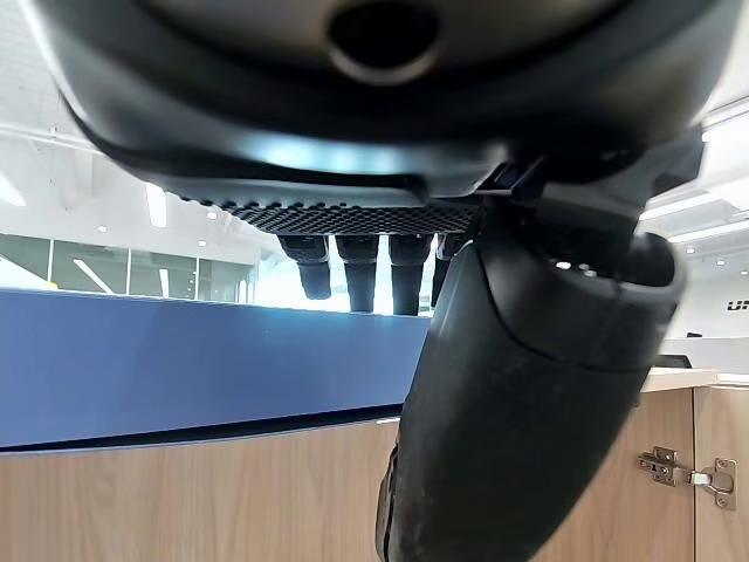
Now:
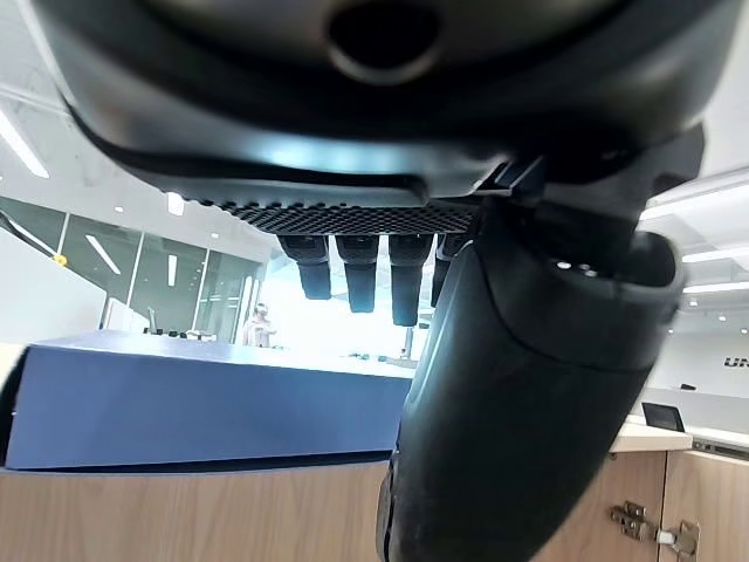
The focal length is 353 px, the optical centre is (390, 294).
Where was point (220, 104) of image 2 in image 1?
on the gripper
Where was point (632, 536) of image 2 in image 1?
[665, 482]
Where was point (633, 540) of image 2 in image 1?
[667, 485]
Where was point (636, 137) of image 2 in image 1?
on the gripper
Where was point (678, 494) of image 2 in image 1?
[709, 432]
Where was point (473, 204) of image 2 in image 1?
on the gripper
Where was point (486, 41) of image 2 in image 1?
on the gripper
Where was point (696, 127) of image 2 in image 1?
on the gripper
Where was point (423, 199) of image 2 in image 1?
on the gripper
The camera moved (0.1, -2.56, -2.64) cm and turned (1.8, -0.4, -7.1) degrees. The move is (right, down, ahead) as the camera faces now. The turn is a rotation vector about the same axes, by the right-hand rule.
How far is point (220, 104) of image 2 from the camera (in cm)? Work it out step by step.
Match in image 1: it moves with the camera, so can't triangulate
Depth ~ 4.9 cm
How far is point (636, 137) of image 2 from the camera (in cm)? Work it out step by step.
Match in image 1: it moves with the camera, so can't triangulate
Depth ~ 4.7 cm
